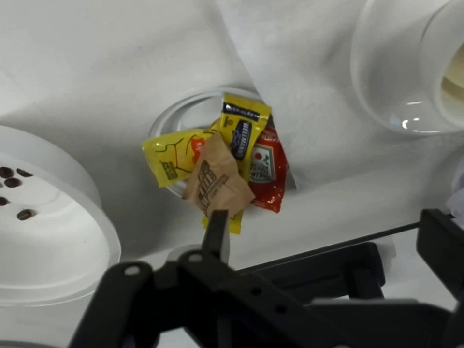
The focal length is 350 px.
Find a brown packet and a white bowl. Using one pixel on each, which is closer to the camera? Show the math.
Brown packet: pixel (218, 176), depth ≈ 21.8 cm
White bowl: pixel (59, 232), depth ≈ 28.1 cm
Compare the depths: 21.8 < 28.1
Answer: brown packet
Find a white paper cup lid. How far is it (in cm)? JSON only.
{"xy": [196, 113], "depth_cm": 22.2}
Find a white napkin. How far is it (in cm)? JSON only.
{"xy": [305, 72], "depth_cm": 20.6}
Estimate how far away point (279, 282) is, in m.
0.335
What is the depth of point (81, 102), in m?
0.213
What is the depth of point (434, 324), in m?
0.088
